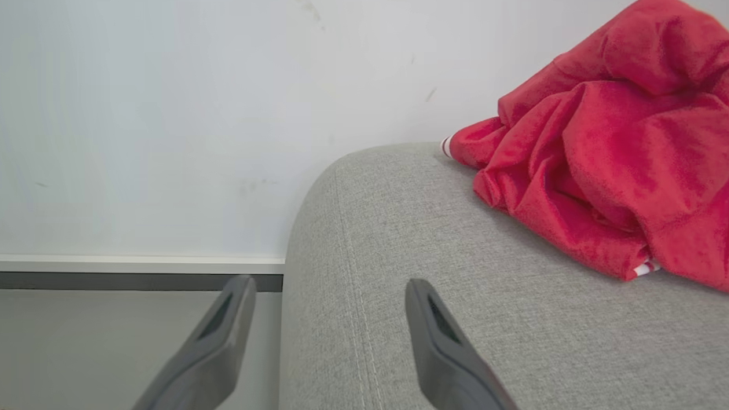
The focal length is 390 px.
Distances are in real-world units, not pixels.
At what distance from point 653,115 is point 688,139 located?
25 mm

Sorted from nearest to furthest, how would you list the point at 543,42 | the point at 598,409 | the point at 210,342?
the point at 210,342, the point at 598,409, the point at 543,42

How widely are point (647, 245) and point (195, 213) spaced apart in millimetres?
523

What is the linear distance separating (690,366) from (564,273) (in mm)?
68

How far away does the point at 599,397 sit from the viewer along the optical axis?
0.152 meters

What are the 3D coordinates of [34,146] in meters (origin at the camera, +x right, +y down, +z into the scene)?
(-0.421, -0.078, 0.463)

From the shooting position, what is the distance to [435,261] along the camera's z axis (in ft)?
0.753

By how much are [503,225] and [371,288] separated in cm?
9.7

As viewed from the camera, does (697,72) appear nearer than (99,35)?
Yes

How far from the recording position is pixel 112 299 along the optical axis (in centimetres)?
57.6

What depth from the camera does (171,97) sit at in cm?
46.6

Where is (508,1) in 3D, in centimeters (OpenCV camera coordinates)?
(16.0, -22.7, 47.5)

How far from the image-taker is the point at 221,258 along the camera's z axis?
595 millimetres

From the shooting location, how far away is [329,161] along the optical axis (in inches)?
21.32

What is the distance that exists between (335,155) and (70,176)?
1.177 feet

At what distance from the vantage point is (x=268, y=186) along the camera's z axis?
54.5 centimetres

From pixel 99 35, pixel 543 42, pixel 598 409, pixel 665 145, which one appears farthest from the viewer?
pixel 543 42

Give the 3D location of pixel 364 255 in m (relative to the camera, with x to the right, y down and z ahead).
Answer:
(-0.001, 0.033, 0.249)

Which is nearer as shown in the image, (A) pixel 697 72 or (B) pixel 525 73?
(A) pixel 697 72

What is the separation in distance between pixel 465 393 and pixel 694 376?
0.159 metres

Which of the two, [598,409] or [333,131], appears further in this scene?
[333,131]

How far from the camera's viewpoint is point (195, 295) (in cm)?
61.4

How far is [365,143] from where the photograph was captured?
534 millimetres
